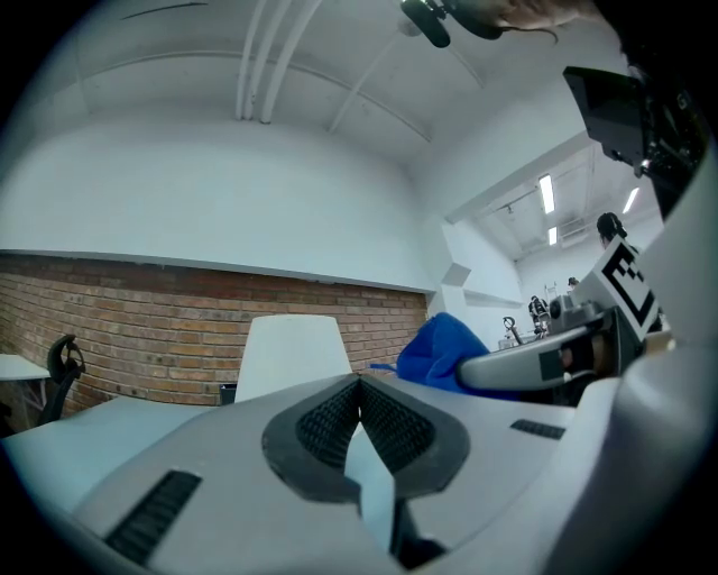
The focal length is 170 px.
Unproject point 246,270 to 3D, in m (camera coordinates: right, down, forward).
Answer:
(-0.573, -0.098, 0.777)

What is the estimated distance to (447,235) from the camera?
1.459 meters

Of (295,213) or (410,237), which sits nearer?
(295,213)

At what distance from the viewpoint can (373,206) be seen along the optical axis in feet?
4.494

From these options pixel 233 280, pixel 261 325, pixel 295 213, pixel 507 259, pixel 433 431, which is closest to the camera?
pixel 433 431

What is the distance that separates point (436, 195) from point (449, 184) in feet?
0.592

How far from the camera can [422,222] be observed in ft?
5.488

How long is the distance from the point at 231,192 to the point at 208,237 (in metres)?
0.329

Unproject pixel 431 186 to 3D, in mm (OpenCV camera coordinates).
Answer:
(844, -1175, 1684)

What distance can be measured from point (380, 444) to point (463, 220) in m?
3.321

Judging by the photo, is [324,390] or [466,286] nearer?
[324,390]

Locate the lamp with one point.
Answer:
(293, 353)

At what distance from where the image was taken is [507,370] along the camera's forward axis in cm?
8.7

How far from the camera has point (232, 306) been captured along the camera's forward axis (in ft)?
2.510

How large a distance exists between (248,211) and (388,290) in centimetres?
111.8

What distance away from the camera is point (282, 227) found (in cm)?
89.0

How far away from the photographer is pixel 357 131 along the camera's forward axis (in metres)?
1.528

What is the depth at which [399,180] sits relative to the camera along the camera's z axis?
5.944 feet
